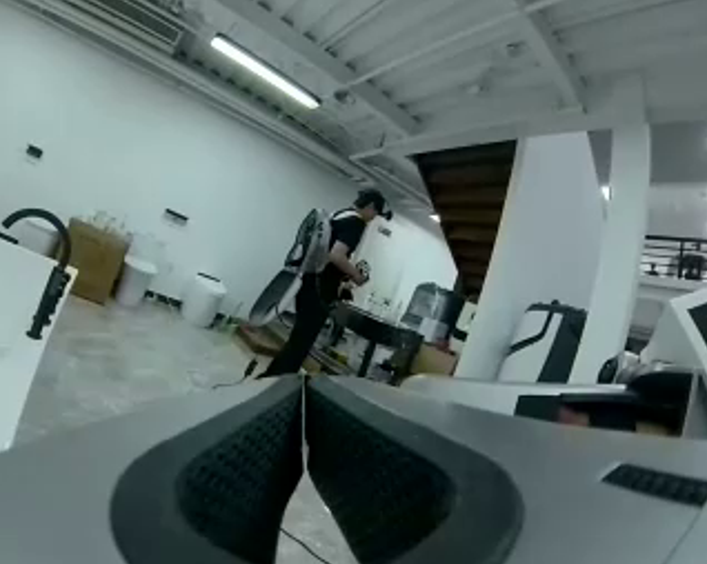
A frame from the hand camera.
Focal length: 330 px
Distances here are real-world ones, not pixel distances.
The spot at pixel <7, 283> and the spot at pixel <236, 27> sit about 2.89 m from each other.
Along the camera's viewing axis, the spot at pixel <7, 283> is 1.06 m out.
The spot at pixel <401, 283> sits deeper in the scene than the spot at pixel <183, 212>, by 1.53 m.
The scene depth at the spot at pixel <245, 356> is 3.26 m.
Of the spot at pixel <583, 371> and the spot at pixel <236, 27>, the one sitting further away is the spot at pixel <236, 27>.
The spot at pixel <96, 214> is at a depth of 2.46 m.
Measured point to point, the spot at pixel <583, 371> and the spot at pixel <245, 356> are 2.78 m apart.
